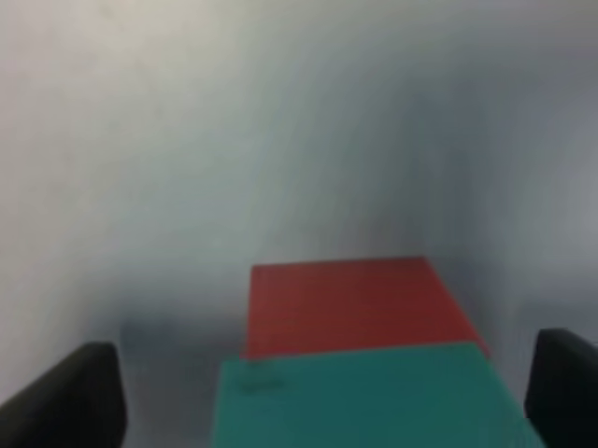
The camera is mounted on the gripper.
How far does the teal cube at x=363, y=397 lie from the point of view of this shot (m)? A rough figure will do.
0.08 m

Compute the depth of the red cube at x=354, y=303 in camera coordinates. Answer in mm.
112 mm

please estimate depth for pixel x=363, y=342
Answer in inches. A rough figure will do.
4 in

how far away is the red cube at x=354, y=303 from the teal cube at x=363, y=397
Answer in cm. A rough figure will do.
3 cm

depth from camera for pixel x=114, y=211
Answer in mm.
122 mm

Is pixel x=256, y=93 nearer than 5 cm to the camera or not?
nope

